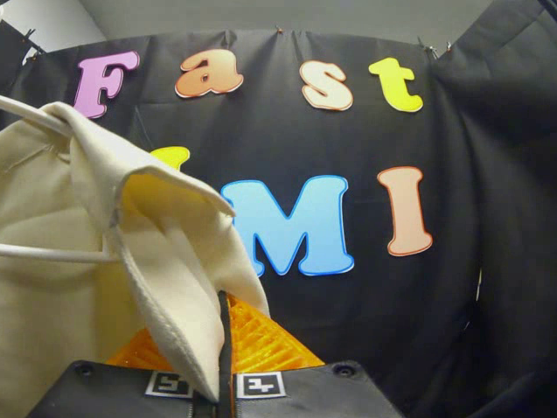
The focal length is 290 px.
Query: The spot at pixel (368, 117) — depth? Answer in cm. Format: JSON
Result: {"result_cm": 81.2}
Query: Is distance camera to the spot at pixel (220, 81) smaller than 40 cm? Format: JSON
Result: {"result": false}
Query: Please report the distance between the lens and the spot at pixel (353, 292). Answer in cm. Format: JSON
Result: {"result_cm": 67.7}
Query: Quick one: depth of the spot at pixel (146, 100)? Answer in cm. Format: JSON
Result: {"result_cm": 75.5}
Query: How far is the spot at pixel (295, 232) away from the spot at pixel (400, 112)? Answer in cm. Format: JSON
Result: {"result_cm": 57.8}
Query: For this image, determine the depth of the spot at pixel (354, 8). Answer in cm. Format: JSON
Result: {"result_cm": 184.6}
